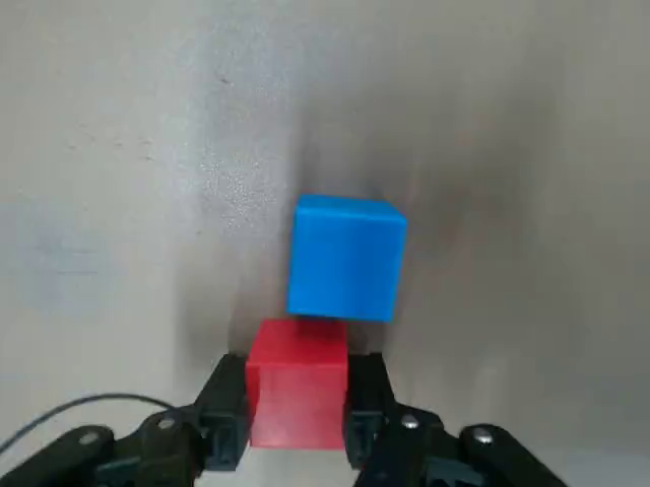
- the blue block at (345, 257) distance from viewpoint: 12.5 centimeters
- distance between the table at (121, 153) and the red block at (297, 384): 10.7 centimeters
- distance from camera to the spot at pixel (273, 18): 13.8 centimeters
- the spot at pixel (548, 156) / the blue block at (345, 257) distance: 9.3 centimeters
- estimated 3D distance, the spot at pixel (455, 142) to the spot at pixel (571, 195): 5.2 centimeters
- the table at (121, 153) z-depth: 14.8 centimeters
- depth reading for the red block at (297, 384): 12.5 centimeters
